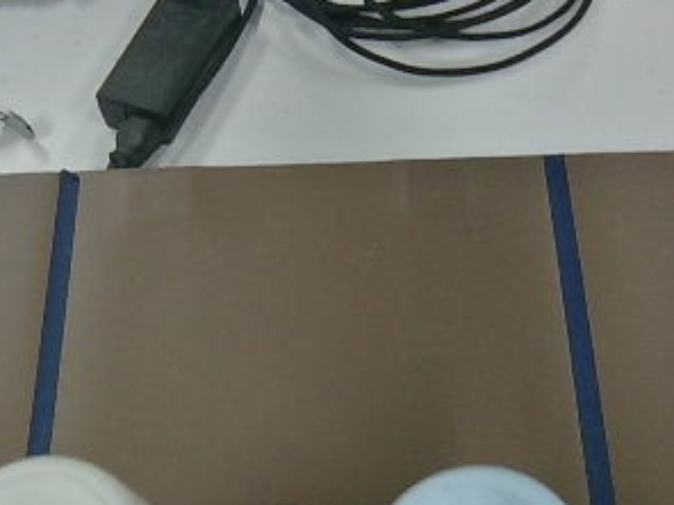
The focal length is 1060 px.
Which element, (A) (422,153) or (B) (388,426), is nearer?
(B) (388,426)

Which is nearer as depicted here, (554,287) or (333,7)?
(554,287)

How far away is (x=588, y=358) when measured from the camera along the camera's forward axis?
460mm

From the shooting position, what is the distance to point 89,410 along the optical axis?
0.459 m

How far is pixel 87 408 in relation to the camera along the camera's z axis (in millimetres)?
459

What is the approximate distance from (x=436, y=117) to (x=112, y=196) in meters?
0.211

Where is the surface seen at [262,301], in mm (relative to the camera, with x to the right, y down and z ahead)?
(-34, 22, 484)

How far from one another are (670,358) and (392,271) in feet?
0.419

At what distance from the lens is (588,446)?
0.438 metres

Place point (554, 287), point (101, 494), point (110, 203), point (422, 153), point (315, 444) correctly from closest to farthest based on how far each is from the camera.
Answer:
point (101, 494), point (315, 444), point (554, 287), point (110, 203), point (422, 153)

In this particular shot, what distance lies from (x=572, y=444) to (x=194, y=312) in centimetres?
17.7

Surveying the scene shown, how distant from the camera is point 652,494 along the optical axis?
0.425 meters

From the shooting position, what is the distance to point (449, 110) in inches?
25.11

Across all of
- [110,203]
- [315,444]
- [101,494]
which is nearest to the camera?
[101,494]

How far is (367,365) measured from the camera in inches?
18.26

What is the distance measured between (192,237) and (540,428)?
18.5 cm

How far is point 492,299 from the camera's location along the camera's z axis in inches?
18.83

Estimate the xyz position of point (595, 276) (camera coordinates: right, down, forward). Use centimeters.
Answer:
(11.7, 1.1, 48.2)

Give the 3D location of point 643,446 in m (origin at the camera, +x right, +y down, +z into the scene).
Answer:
(0.127, 0.081, 0.436)

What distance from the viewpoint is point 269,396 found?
18.03 inches

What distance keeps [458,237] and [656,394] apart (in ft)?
0.374

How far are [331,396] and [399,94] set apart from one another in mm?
250

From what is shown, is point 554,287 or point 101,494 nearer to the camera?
point 101,494
